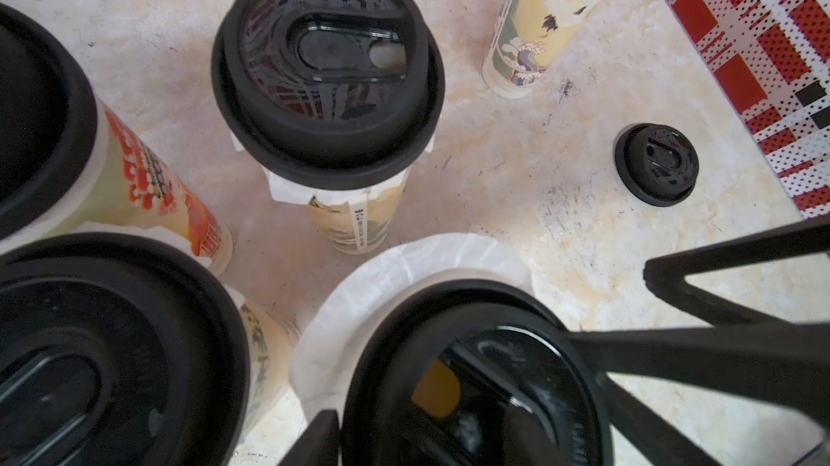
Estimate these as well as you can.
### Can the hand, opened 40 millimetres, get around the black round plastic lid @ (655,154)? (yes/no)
no

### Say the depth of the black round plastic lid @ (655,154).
13.4 inches

